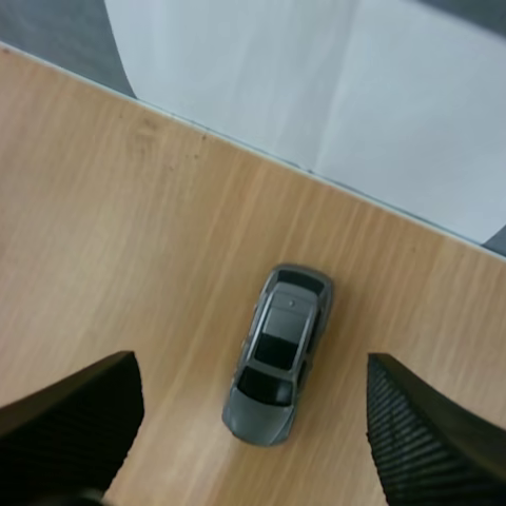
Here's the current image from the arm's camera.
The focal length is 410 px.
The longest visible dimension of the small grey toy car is 66 mm.
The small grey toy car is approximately 25 mm in width.
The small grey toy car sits 140 mm from the camera.
